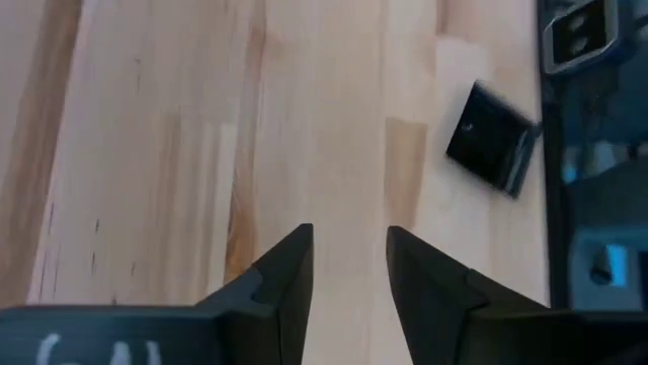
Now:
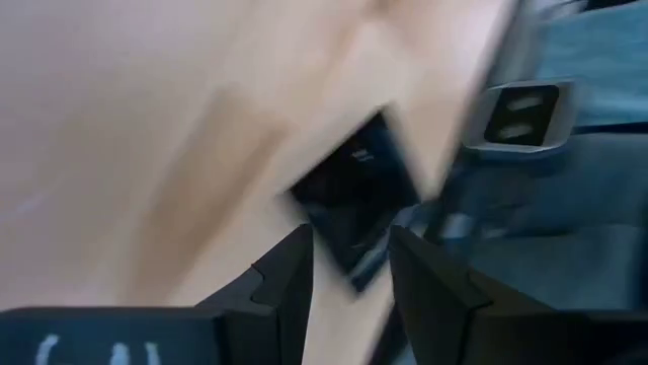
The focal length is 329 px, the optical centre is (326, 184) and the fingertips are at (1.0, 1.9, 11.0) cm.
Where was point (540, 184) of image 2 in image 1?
[621, 69]
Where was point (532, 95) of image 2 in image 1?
[579, 16]
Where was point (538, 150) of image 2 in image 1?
[603, 50]
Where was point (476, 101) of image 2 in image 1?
[539, 45]
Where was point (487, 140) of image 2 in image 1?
[561, 62]
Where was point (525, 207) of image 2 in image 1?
[617, 93]
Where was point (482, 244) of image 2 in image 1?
[590, 135]
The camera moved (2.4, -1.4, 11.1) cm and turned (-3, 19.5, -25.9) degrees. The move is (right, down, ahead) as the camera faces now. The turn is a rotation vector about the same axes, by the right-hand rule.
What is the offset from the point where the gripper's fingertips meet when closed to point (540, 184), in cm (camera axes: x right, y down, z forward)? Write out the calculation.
In image 1: (621, 69)
Lens distortion: small
Corrected for the turn = (621, 69) rotated by (3, -19.5, 25.9) degrees = (484, 168)
Parallax in x = 484 - 540 = -56 px
Pixels from centre = 484 - 326 = 158 px
Depth = (focal length * move right - pixels from centre * move ahead) / parallax = (329 * 2.4 - 158 * 11.1) / (-56) = (789.6 - 1753.8) / (-56) = -964.2 / (-56) = 17.2 cm
Right of the camera = (x - centre x) * depth / focal length = (540 - 326) * 17.2 / 329 = 11.2 cm
Down from the camera = (y - centre y) * depth / focal length = (184 - 184) * 17.2 / 329 = 0.0 cm
Offset = (right, down, depth) - fingertips = (11.2, 0.0, 17.2) - (1.0, 1.9, 11.0) = (10.2, -1.9, 6.2) cm
If I closed now, would that point be between the fingertips? no
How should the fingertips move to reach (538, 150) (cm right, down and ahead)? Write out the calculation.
In image 1: (603, 50)
Lens distortion: small
Corrected for the turn = (603, 50) rotated by (3, -19.5, 25.9) degrees = (480, 147)
Parallax in x = 480 - 538 = -58 px
Pixels from centre = 480 - 326 = 154 px
Depth = (focal length * move right - pixels from centre * move ahead) / parallax = (329 * 2.4 - 154 * 11.1) / (-58) = (789.6 - 1709.4) / (-58) = -919.8 / (-58) = 15.9 cm
Right of the camera ~ 10.4 cm
Down from the camera ~ -1.7 cm
Offset = (right, down, depth) - fingertips = (10.4, -1.7, 15.9) - (1.0, 1.9, 11.0) = (9.4, -3.6, 4.9) cm
If I closed now, would that point be between the fingertips? no
